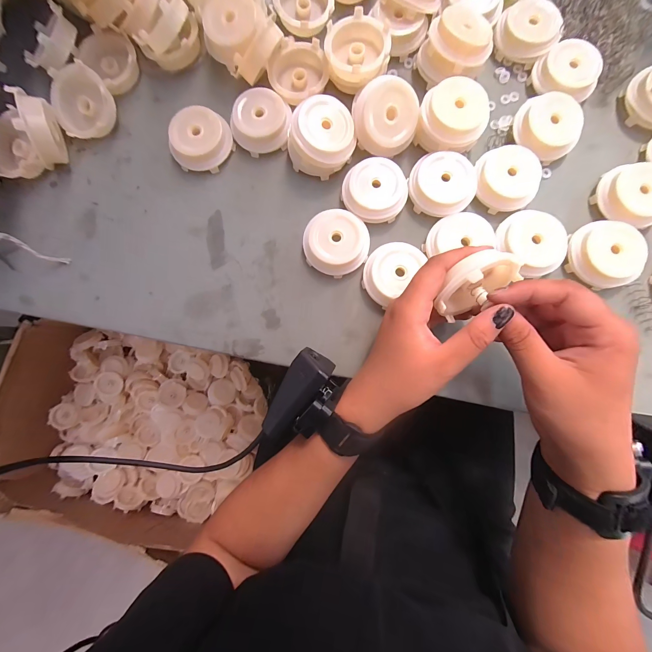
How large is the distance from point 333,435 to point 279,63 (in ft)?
1.125

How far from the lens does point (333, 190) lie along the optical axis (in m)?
0.272

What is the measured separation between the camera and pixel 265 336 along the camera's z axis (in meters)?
0.261

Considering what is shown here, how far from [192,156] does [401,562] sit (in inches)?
16.82

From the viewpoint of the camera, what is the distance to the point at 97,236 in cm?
27.7

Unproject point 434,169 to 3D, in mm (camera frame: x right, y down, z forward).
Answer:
(94, -137, 251)

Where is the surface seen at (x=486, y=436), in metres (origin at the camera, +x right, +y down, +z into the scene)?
(0.202, 0.138, 0.361)

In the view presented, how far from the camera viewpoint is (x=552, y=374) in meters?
0.173

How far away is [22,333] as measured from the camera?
0.577 meters

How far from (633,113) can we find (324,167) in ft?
0.962

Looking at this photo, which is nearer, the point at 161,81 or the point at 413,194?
the point at 413,194

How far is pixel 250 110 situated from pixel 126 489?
2.650 ft

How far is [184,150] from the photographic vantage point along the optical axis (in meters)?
0.261

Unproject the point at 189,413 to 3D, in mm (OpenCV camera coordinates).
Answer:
(-311, 200, 655)

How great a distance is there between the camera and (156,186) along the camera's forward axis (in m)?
0.280

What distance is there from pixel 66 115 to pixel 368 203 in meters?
0.297

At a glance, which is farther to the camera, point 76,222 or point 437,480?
point 437,480

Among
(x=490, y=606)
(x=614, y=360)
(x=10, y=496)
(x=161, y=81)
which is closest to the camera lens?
(x=614, y=360)

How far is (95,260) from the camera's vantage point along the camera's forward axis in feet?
0.900

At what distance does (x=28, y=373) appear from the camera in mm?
620

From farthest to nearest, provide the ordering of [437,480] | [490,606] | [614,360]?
[437,480]
[490,606]
[614,360]

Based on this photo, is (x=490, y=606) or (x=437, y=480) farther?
(x=437, y=480)

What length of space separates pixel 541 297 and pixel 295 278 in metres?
0.185
